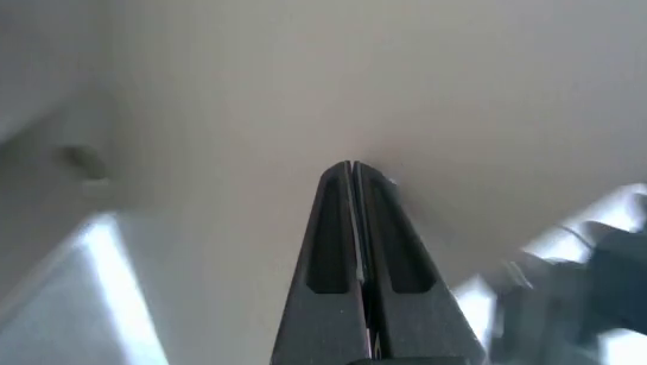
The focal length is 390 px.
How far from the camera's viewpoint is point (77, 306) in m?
0.648

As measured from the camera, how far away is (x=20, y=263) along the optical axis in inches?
20.99

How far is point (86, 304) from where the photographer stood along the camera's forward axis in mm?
655

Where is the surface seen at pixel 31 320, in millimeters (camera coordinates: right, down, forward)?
(-470, 222, 609)

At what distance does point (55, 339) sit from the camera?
610 millimetres

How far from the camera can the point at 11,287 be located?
51.2 cm

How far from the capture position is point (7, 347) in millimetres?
578

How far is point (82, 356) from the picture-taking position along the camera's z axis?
612 mm

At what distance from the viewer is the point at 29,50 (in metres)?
0.402

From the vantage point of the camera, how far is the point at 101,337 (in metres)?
0.644
